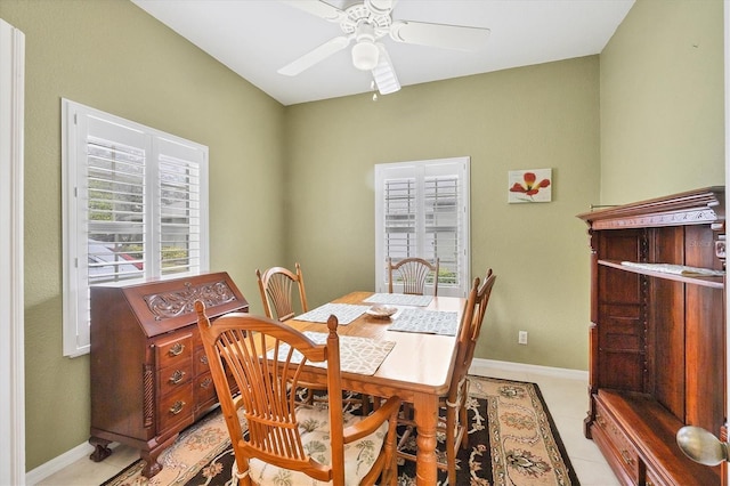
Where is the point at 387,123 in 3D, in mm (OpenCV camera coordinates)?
(238, -1277, 3496)

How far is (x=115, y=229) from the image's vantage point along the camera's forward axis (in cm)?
208

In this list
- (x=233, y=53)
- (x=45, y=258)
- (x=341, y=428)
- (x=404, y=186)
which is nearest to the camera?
(x=341, y=428)

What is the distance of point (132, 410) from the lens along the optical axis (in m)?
1.81

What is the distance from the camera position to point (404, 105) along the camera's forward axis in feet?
11.2

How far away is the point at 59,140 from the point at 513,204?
336 cm

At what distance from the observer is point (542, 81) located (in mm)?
2980

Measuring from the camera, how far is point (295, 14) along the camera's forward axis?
2.30m

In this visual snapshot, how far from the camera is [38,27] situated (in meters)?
1.73

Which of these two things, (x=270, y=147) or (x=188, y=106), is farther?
(x=270, y=147)

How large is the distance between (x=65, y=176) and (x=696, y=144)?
337 centimetres

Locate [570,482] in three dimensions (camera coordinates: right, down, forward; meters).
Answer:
(1.07, 1.24, 1.70)

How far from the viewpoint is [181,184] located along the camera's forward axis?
2590 millimetres

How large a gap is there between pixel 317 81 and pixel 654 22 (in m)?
2.63

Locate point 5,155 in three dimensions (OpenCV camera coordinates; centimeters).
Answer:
(-130, -31, 118)

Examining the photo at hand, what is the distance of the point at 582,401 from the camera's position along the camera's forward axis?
2.54 m

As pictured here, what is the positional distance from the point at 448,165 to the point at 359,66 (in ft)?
5.56

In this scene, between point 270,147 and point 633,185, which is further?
point 270,147

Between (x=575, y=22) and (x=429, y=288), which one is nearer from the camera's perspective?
(x=575, y=22)

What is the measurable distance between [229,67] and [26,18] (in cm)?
153

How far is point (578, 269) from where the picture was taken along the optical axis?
9.55ft

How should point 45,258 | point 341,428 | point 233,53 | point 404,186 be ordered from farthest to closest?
point 404,186, point 233,53, point 45,258, point 341,428

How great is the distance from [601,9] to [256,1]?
2.38m
